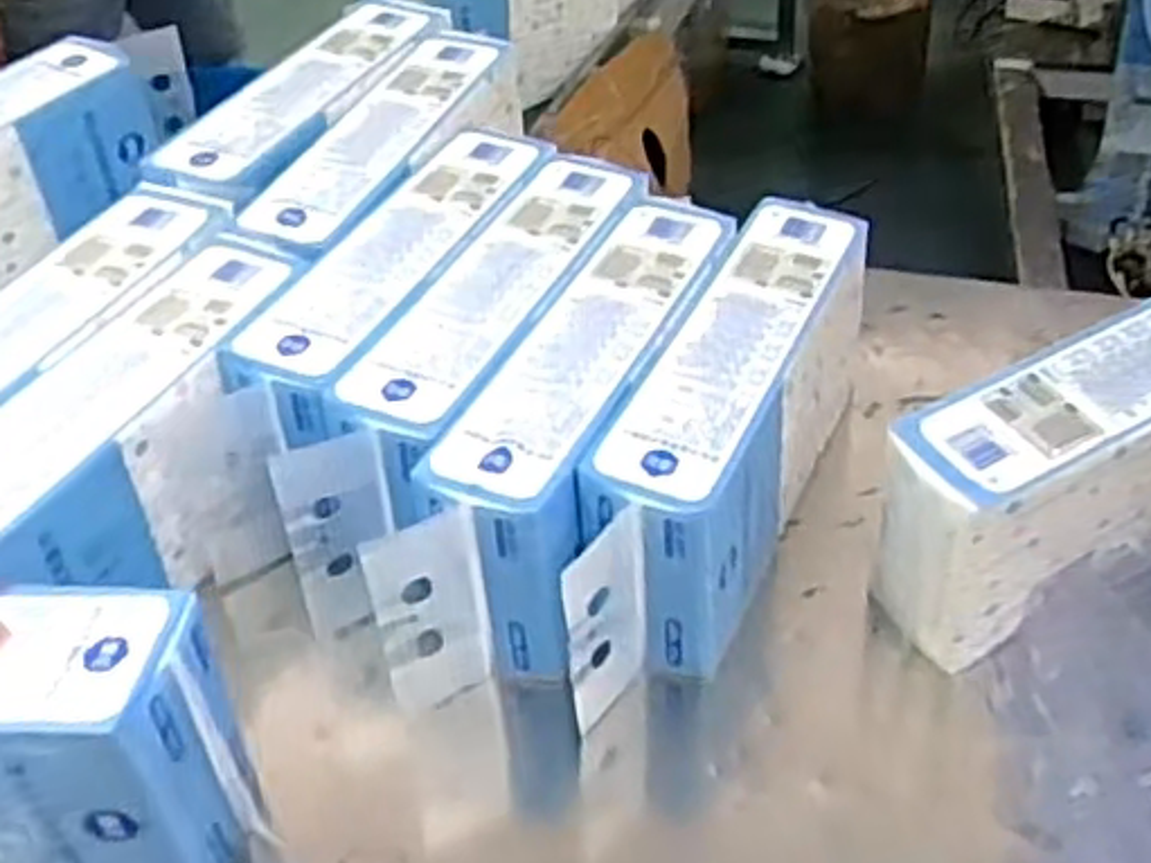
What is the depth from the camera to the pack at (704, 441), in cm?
92.0
